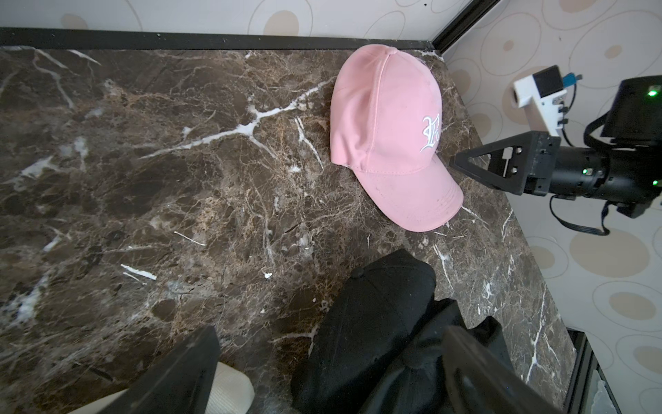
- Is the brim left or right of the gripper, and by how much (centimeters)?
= right 12.8
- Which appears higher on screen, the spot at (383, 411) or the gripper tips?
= the gripper tips
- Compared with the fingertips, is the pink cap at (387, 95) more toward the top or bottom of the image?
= top
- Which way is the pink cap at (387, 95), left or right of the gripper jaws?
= right
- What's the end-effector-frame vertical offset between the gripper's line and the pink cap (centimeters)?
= up 7.4
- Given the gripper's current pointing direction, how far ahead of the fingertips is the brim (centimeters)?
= 23.3
